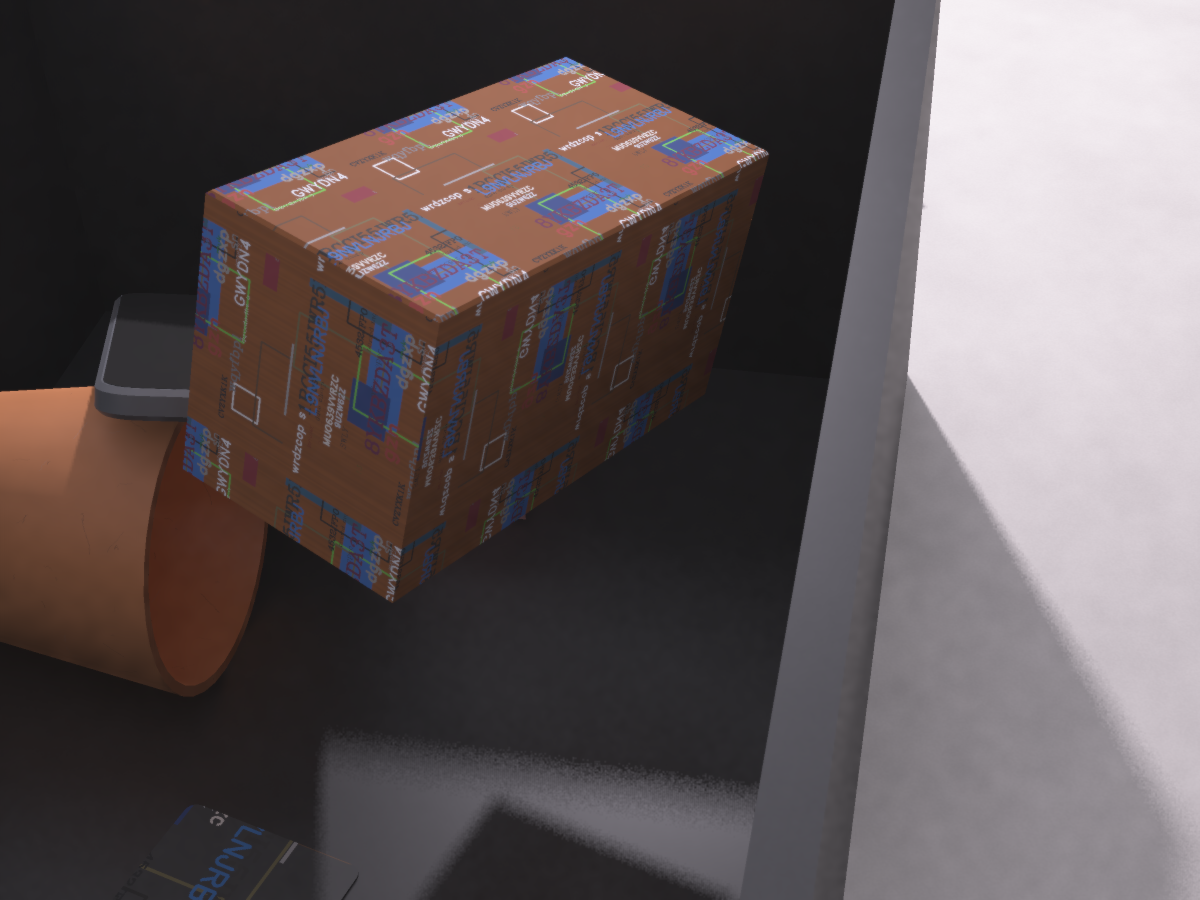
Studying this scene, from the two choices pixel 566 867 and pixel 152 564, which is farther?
pixel 152 564

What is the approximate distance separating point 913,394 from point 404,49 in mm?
204

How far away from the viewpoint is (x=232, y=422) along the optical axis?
408 mm

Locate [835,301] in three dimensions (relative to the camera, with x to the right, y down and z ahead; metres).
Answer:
(0.077, -0.049, 0.610)

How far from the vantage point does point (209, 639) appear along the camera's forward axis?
54.2 cm

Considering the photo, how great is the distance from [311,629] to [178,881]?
94 mm

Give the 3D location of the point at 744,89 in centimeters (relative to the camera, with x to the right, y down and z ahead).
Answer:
(4.4, -11.0, 56.7)

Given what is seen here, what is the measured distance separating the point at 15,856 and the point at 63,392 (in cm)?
12.5

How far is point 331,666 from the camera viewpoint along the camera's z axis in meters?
0.537

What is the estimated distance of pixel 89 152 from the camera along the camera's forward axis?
0.632 m

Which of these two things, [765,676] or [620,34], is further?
[620,34]

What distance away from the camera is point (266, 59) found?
0.594 m

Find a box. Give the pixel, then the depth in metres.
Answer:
(460,314), 0.365 metres

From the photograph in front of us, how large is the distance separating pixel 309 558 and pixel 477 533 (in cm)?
16.7

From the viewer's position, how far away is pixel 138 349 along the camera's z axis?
499 mm

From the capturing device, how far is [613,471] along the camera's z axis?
599 mm

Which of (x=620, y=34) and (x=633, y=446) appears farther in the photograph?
(x=633, y=446)

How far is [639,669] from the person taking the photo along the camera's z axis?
532mm
